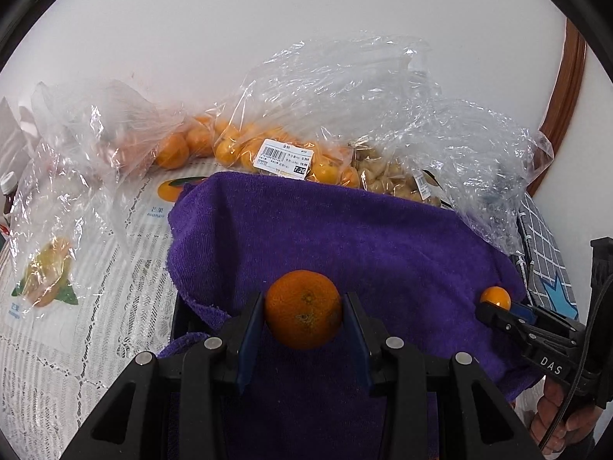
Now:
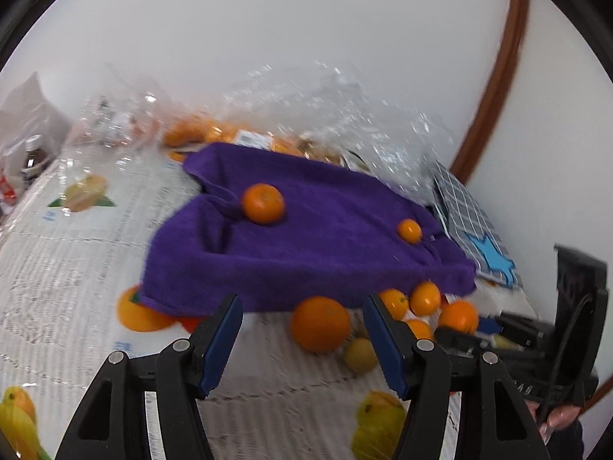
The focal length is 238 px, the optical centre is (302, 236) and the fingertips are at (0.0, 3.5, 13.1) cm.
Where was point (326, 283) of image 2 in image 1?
out of view
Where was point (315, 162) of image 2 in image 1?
[376, 195]
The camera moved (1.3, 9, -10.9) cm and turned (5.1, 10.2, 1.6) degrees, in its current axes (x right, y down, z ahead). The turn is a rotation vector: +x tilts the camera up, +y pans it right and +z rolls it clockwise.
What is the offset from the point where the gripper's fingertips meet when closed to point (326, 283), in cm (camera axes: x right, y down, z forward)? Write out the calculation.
In image 1: out of view, so can't triangulate
Estimated depth ≈ 17.0 cm
Right of the camera = (x − centre x) × depth / focal length = (326 − 302) × 17.0 / 238 = 1.7 cm
Down from the camera = (y − centre y) × depth / focal length = (283 − 236) × 17.0 / 238 = 3.4 cm
Offset = (right, down, depth) − fingertips = (1.7, 3.4, 17.0) − (0.0, 3.5, 13.1) = (1.7, -0.1, 3.9) cm
Between the fingers? no
